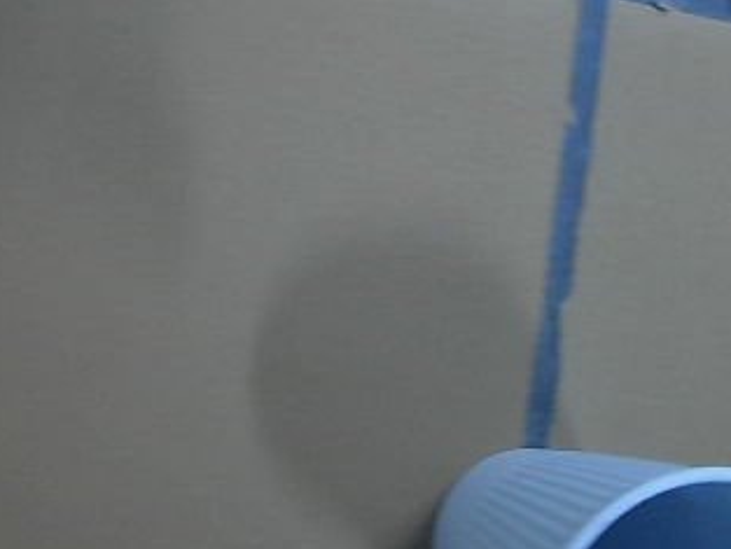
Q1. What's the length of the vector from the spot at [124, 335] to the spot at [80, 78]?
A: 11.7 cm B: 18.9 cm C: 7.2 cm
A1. C: 7.2 cm

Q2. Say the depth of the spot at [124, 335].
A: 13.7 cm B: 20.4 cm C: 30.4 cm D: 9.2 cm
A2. C: 30.4 cm

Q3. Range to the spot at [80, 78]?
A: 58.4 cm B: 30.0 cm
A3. B: 30.0 cm

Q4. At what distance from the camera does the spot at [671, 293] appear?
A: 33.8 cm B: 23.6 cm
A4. A: 33.8 cm

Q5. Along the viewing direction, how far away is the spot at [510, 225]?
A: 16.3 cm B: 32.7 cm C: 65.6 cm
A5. B: 32.7 cm

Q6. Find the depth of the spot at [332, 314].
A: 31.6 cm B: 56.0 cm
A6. A: 31.6 cm

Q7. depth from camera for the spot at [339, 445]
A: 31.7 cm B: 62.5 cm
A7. A: 31.7 cm

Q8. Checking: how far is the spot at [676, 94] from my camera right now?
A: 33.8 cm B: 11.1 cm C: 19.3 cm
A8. A: 33.8 cm

